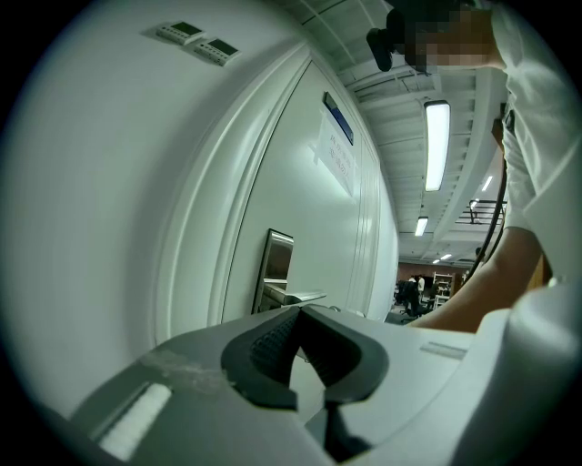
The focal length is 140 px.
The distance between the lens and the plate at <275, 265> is 28 centimeters.
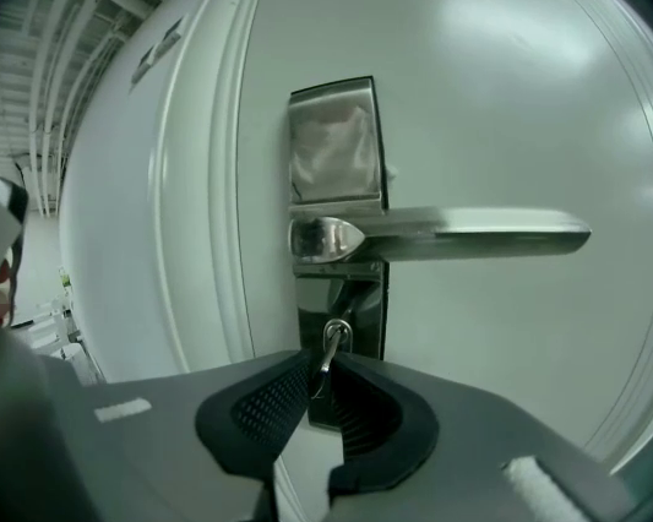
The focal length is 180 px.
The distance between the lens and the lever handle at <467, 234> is 10 centimeters.
